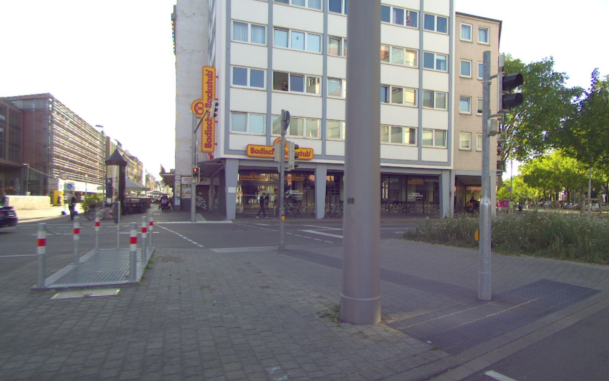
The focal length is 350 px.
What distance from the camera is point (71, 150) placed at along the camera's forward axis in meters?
78.0

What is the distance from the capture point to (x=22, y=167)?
218 feet

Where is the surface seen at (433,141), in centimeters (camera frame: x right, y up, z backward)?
(988, 362, -2718)

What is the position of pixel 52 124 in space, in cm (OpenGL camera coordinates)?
(-4924, 1242, -6680)

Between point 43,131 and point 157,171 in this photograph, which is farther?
point 43,131

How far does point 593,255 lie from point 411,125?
19.8 metres

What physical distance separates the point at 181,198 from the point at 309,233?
23.3 m

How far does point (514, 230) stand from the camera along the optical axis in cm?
1033

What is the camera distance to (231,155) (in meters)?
21.9

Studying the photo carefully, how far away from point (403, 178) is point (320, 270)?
85.1ft

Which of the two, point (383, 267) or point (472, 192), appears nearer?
point (383, 267)

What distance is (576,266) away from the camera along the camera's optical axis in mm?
8036

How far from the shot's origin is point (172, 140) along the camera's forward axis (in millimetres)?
34073

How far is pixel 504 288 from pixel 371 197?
4.23m

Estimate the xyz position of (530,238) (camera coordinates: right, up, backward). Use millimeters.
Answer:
(6296, -1283, -9937)

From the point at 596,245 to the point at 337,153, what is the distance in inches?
667

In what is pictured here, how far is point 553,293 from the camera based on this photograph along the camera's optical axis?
6.33 meters

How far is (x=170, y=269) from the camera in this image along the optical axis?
26.7 ft

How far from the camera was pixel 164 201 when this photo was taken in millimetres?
34344

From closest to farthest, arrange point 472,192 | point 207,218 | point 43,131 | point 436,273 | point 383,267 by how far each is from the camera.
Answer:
point 436,273 < point 383,267 < point 207,218 < point 472,192 < point 43,131

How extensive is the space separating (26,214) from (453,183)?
30.7m

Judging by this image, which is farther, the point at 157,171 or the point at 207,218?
the point at 157,171

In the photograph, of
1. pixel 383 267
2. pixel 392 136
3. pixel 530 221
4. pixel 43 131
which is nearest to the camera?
pixel 383 267
